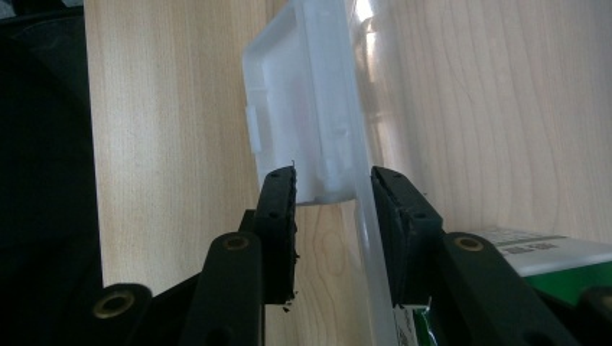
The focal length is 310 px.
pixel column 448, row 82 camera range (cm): 18
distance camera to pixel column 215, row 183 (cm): 18
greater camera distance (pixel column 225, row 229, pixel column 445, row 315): pixel column 225, row 229
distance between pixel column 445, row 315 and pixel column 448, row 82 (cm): 15
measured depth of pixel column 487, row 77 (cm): 18
